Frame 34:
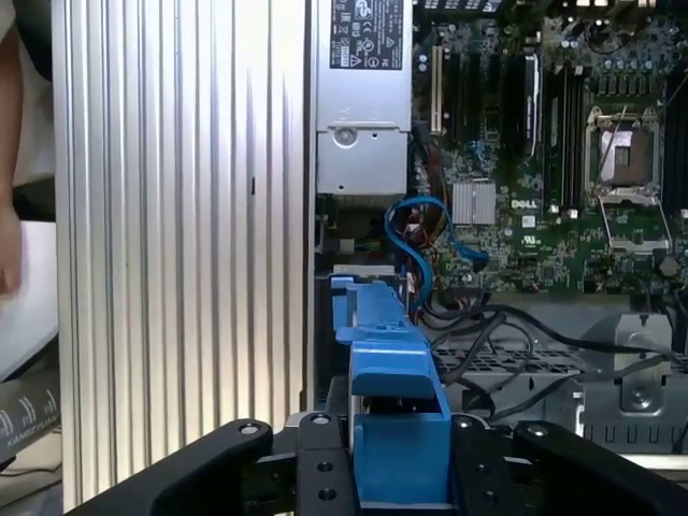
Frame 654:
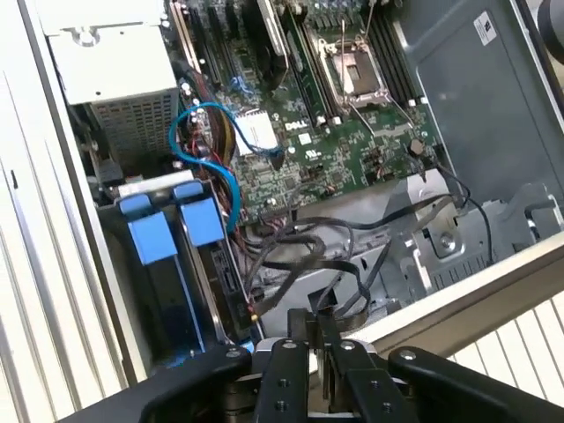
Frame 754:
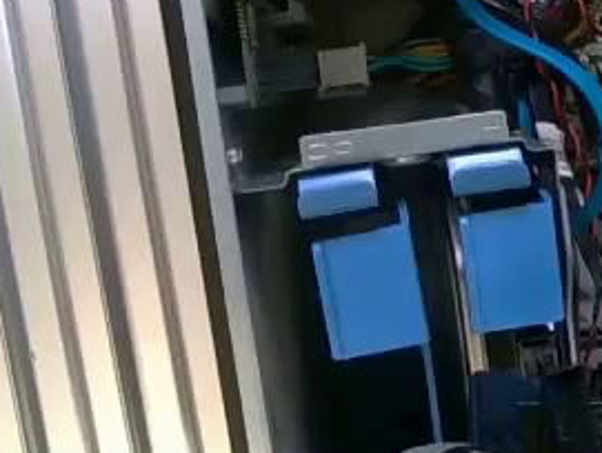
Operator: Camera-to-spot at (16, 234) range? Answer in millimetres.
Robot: 357mm.
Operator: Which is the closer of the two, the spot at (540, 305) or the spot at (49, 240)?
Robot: The spot at (540, 305).
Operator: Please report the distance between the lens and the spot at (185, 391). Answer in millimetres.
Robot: 361mm.
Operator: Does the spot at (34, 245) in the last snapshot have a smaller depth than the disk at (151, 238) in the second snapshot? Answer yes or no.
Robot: No.
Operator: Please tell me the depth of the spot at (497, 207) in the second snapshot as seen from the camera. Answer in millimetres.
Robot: 371mm.
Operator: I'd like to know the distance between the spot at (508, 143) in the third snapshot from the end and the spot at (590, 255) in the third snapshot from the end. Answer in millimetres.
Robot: 147mm.
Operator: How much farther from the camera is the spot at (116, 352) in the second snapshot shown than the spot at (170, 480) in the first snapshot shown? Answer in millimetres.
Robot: 238mm.
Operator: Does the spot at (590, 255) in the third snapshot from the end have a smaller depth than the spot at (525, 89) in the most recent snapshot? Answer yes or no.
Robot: No.
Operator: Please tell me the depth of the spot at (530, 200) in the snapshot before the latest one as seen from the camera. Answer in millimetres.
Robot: 341mm.
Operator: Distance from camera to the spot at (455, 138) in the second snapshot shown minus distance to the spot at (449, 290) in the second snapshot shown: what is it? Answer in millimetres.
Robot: 191mm.
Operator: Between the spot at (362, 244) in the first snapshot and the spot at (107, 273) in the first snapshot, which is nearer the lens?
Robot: The spot at (362, 244) in the first snapshot.
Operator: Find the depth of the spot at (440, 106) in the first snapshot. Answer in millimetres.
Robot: 425mm.
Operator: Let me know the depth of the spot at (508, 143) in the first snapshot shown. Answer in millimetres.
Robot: 434mm.
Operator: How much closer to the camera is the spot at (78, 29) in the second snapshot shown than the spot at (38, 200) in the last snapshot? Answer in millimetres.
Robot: 152mm.
